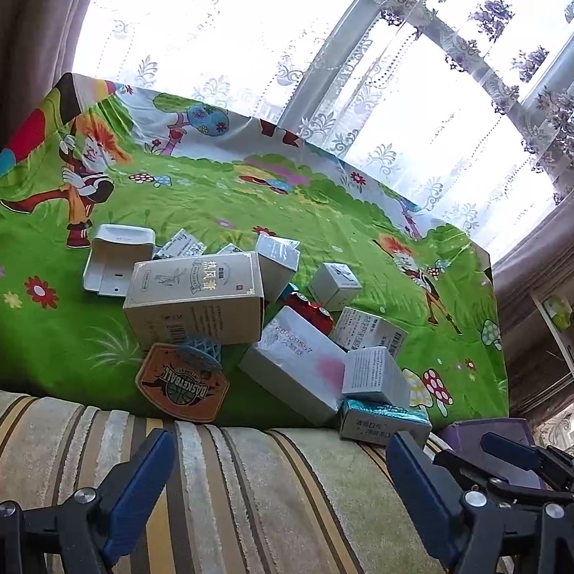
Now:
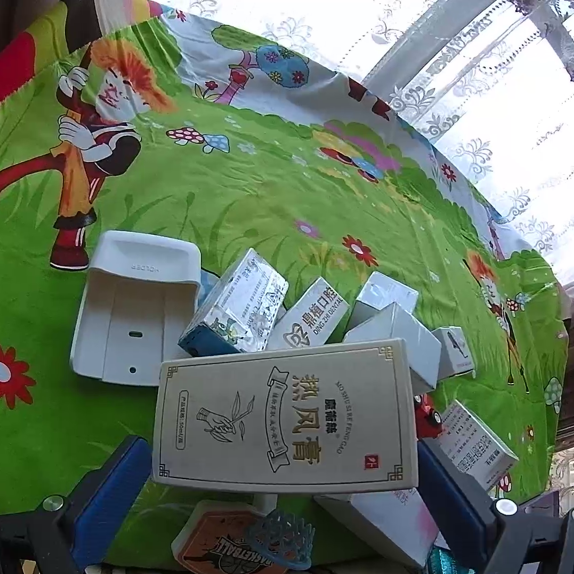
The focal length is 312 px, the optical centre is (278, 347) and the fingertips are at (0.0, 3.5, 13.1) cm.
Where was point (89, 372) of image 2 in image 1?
[92, 288]
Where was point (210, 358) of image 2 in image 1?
[162, 261]
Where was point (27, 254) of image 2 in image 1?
[53, 239]
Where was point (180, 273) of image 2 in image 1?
[143, 240]
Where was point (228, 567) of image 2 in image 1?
[173, 395]
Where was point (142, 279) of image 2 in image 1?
[122, 243]
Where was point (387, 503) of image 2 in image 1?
[285, 352]
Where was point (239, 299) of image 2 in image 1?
[175, 248]
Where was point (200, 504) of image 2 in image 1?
[153, 344]
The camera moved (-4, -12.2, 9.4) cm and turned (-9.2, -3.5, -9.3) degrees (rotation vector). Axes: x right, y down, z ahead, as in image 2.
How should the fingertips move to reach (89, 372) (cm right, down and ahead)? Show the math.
In image 1: (92, 288)
Lens distortion: too large to triangulate
Depth ~ 13.1 cm
Right of the camera ~ -9.2 cm
Down from the camera ~ 1.2 cm
From the fingertips = (right, down, depth) - fingertips = (-9.2, 1.2, 13.1) - (0.0, 3.5, 13.1) = (-9.2, -2.3, 0.0) cm
Between the fingers? no
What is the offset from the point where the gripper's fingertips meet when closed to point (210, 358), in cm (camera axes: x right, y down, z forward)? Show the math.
In image 1: (162, 261)
Lens distortion: too large to triangulate
Depth ~ 11.3 cm
Right of the camera = (x - centre x) * depth / focal length = (210 - 278) * 11.3 / 312 = -2.5 cm
Down from the camera = (y - centre y) * depth / focal length = (358 - 347) * 11.3 / 312 = 0.4 cm
From the fingertips = (right, down, depth) - fingertips = (-2.5, 0.4, 11.3) - (0.0, 3.5, 13.1) = (-2.5, -3.1, -1.8) cm
Between the fingers? no
